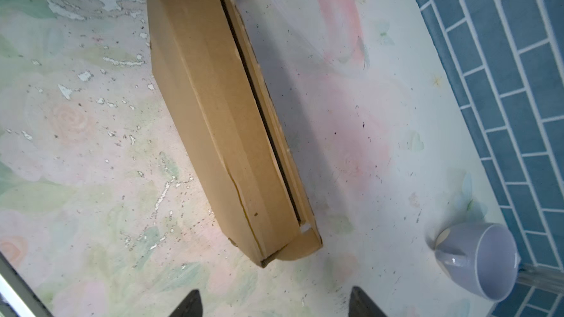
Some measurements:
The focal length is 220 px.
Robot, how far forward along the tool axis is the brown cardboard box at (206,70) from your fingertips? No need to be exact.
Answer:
93 millimeters ahead.
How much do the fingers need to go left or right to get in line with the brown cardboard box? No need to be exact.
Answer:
Just about 41 millimeters to the left.
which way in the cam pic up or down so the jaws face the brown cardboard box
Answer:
It's up.
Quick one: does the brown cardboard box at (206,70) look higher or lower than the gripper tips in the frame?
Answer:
The brown cardboard box at (206,70) is higher in the frame.
